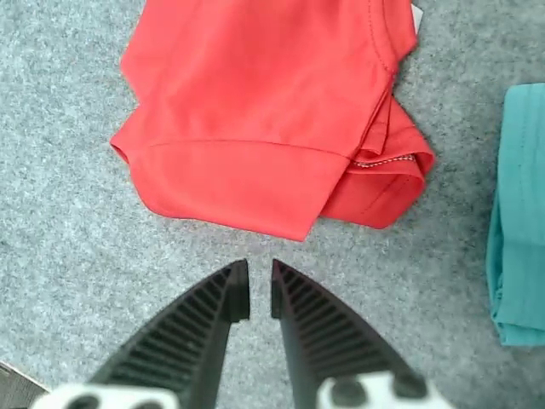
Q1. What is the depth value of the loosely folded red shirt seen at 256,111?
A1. 22.7 cm

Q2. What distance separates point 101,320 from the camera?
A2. 26.4 cm

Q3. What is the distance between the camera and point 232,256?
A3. 24.9 cm

